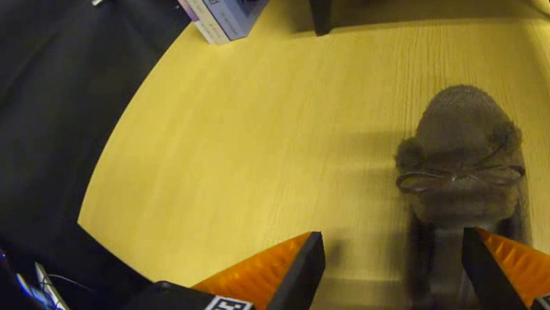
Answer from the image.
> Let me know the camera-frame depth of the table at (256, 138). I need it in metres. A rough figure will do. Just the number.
0.36
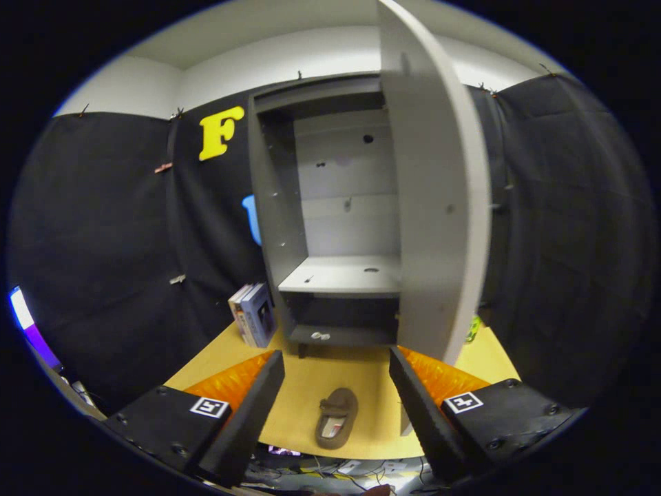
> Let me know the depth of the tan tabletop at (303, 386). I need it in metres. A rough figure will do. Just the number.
0.55
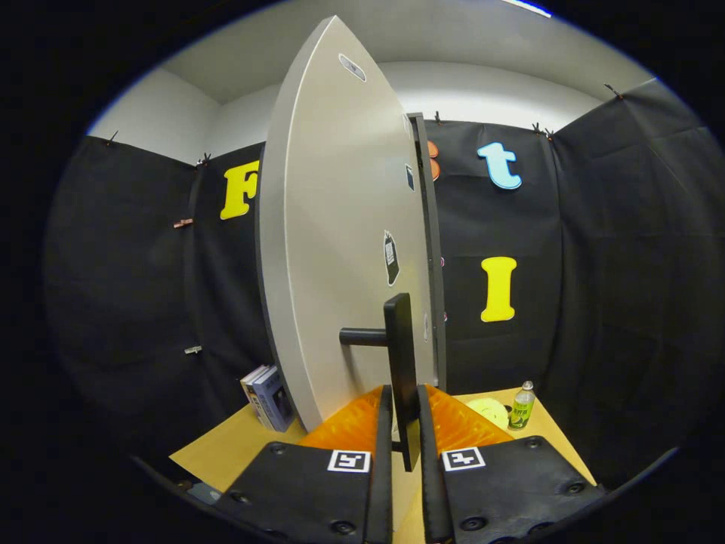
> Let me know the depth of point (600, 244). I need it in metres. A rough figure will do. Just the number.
0.64
